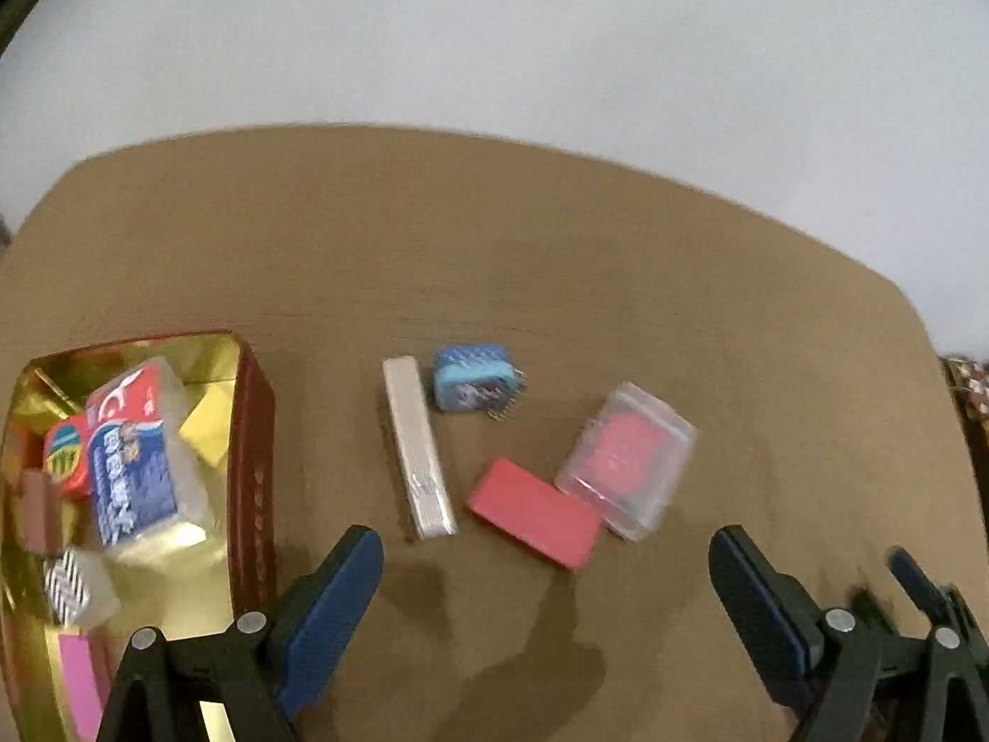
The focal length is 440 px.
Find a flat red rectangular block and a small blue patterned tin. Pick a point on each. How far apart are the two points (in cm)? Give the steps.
Flat red rectangular block: pixel (534, 513), depth: about 18.5 cm
Small blue patterned tin: pixel (472, 379), depth: about 19.3 cm
Gap across the image: about 6.5 cm
Depth gap = 19.3 - 18.5 = 0.8 cm
Distance = sqrt(gap across the image^2 + depth gap^2) = sqrt(6.5^2 + 0.8^2) = 6.5 cm
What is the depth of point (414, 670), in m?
0.16
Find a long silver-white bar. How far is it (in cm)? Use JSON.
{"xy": [417, 449], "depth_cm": 18.0}
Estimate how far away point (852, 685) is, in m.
0.05
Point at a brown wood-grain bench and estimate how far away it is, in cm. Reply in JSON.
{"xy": [550, 248], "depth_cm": 27.9}
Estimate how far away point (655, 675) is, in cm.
18.6
